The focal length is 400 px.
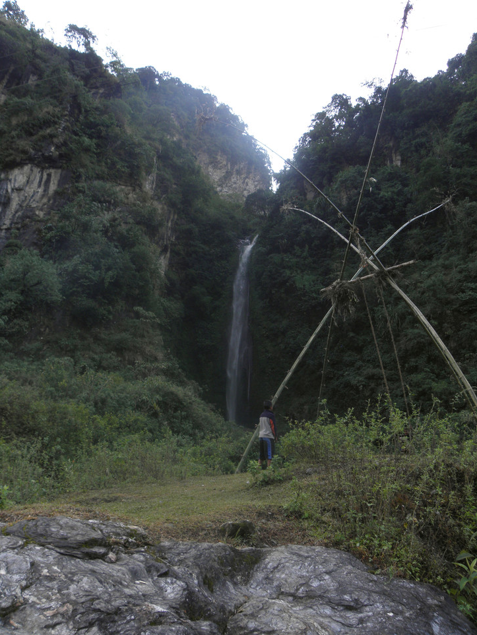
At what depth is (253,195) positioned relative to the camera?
28372 millimetres

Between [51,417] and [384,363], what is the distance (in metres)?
13.6

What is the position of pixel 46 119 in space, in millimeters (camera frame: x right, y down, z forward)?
(-9876, -10189, 20374)

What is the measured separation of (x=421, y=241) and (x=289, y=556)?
20.1 metres

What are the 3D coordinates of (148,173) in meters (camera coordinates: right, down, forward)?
(-5.67, -9.08, 24.86)

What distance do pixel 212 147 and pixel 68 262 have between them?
32.8 meters

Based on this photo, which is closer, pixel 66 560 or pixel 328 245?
pixel 66 560

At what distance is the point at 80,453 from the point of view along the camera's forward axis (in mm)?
8047

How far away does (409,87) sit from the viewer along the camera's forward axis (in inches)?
971

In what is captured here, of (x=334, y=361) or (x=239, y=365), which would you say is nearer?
(x=334, y=361)

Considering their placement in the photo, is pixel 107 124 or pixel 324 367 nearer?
pixel 324 367

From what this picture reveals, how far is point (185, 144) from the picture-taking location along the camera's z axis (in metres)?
42.2

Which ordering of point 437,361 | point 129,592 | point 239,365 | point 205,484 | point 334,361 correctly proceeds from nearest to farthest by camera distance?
point 129,592
point 205,484
point 437,361
point 334,361
point 239,365

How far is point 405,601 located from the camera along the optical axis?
2.44m

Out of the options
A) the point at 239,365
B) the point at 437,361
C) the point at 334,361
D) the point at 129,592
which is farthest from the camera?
the point at 239,365

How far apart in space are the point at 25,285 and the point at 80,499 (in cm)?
1371

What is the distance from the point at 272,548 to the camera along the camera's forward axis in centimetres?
305

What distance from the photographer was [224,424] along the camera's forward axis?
15510 mm

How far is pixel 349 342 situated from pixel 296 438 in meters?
13.6

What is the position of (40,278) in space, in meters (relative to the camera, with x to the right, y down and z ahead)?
(-8.25, -1.63, 16.61)

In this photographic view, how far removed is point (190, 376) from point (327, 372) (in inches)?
311

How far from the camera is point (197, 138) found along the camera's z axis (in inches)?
1755

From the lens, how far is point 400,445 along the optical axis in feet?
13.0
